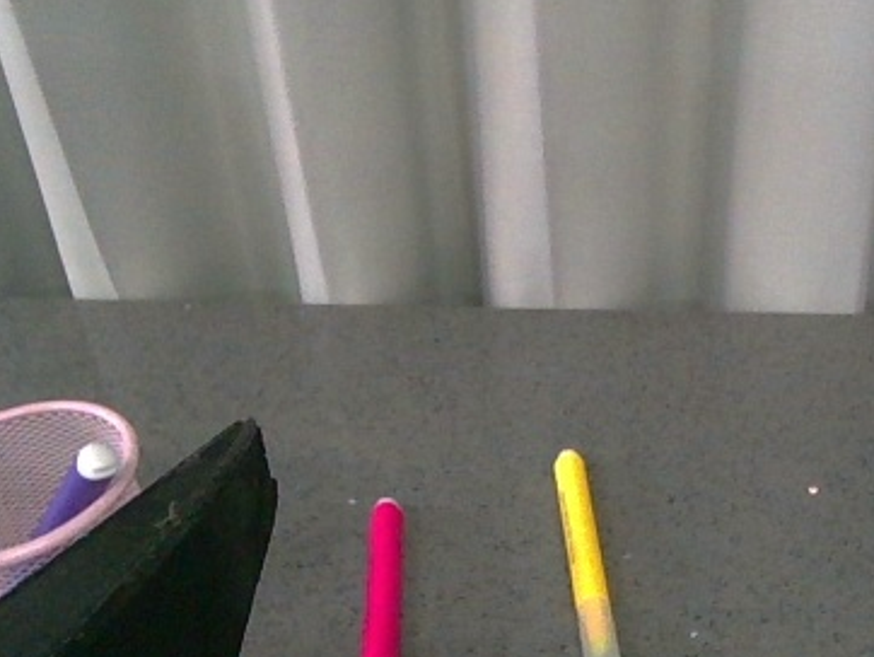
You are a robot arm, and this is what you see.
Keeping the purple pen at (95,467) where it is, which way must the pink pen at (385,551) be moved to reach it, right or left?
A: left B: right

A

What's the vertical direction in the image for the gripper to approach the pink pen at (385,551)?
A: down B: up

A

